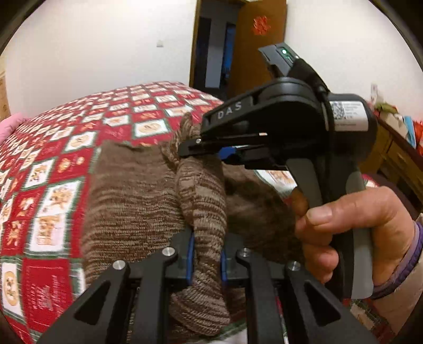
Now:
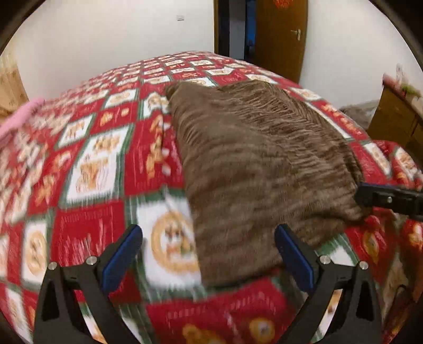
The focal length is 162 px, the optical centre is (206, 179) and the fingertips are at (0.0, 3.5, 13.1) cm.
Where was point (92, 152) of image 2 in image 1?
[49, 203]
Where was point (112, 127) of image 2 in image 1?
[67, 177]
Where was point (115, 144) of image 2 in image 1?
[67, 199]
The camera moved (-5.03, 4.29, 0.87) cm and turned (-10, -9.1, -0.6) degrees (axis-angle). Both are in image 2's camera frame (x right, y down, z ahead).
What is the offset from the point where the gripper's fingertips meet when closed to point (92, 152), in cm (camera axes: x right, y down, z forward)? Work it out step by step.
Same point in image 1: (49, 203)
Lens distortion: too large to triangulate
Depth ≈ 18.2 cm
Right of the camera ≈ -15.9 cm
Down from the camera ≈ -3.7 cm
Offset = (right, down, depth) − fingertips = (-15.9, -3.7, 18.2) − (0.0, 3.5, 13.1) = (-15.9, -7.2, 5.1) cm
If I closed now, would that point be between the fingertips? no
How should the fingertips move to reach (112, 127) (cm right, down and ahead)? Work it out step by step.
Same point in image 1: (67, 177)
Lens distortion: too large to triangulate
Depth ≈ 22.2 cm
Right of the camera ≈ -15.3 cm
Down from the camera ≈ -8.4 cm
Offset = (right, down, depth) − fingertips = (-15.3, -8.4, 22.2) − (0.0, 3.5, 13.1) = (-15.3, -11.9, 9.1) cm
If I closed now, would that point be between the fingertips? no
